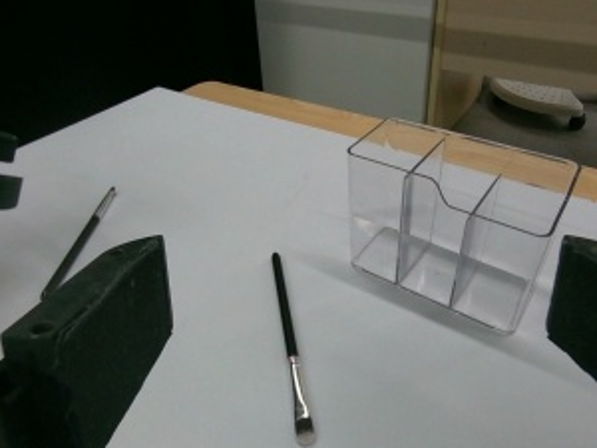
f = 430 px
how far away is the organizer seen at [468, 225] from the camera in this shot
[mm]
It's roughly 248 mm from the lens.
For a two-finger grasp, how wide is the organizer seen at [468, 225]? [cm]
I'd put it at 12.2 cm.
